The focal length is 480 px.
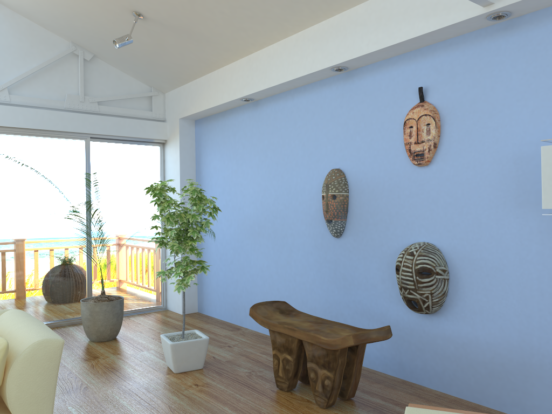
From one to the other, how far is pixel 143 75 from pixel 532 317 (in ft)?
14.6

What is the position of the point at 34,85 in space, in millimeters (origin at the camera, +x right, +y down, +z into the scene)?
(-2438, -1221, 4821)

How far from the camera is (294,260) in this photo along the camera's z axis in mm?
4124

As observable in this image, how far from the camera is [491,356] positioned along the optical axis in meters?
2.75

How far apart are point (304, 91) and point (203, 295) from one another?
2617 millimetres

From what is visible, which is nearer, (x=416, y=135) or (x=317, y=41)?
(x=416, y=135)

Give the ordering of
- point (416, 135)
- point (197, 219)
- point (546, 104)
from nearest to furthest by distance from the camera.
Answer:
point (546, 104), point (416, 135), point (197, 219)

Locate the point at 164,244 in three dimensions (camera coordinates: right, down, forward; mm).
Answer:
(-798, 269, 3429)

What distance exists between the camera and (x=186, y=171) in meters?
5.42

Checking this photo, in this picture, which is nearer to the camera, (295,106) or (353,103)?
(353,103)

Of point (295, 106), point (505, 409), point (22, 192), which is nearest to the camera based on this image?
point (505, 409)

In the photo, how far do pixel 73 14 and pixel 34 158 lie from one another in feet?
4.75

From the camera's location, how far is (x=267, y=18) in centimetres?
369

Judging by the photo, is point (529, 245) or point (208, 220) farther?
point (208, 220)

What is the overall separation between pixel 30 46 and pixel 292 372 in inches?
162

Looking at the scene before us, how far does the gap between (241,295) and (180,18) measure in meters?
2.62

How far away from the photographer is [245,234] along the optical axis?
471 cm

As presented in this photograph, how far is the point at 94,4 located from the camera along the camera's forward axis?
165 inches

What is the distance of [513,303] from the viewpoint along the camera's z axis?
2651 millimetres

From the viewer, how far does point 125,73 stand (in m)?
5.39

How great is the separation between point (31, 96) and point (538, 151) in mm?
4543

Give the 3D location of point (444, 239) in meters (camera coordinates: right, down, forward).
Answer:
(1.05, 0.20, 2.98)

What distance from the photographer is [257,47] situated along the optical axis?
13.5 ft
